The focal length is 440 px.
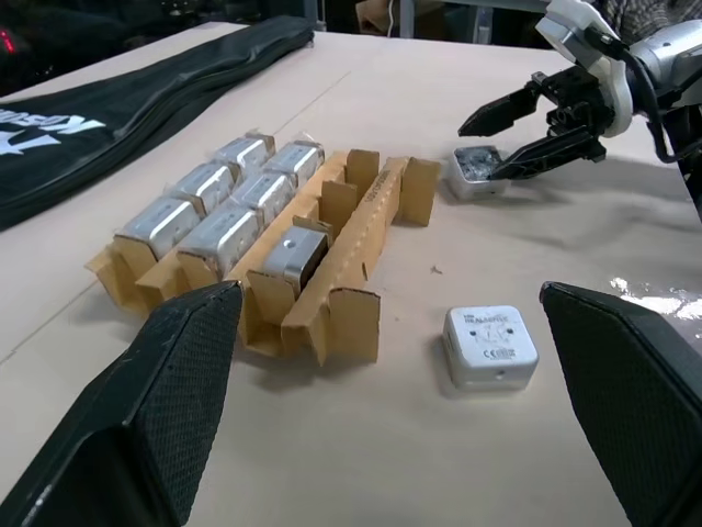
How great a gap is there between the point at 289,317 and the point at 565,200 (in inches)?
10.26

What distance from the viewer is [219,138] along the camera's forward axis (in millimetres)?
443

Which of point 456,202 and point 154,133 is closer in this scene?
point 456,202

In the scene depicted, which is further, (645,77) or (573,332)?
(645,77)

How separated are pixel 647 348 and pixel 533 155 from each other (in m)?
0.30

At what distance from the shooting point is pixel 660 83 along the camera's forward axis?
0.31 metres

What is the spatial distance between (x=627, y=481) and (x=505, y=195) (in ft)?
1.01

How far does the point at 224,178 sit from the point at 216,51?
13.87 inches

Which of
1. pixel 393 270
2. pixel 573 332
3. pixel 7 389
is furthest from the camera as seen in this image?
pixel 393 270

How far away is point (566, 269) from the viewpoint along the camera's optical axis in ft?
0.93

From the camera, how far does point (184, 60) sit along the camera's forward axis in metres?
0.53

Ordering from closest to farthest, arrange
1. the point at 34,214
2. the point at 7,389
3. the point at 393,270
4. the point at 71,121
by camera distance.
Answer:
the point at 7,389 → the point at 393,270 → the point at 34,214 → the point at 71,121

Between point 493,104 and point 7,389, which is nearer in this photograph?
point 7,389

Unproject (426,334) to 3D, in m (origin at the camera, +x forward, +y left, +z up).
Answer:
(0.239, -0.041, -0.037)

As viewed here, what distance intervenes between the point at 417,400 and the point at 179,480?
156 millimetres

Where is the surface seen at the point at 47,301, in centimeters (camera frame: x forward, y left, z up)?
(25.9, 18.5, -2.0)

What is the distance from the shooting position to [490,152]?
1.197 feet

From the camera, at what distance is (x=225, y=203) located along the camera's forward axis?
26.0 cm

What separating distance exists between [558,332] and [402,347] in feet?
0.46

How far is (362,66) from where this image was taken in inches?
24.64

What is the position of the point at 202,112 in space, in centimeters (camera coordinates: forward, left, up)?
(49.6, 17.3, 18.1)

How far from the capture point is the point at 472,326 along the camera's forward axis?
0.714 feet

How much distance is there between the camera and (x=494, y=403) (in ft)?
0.68
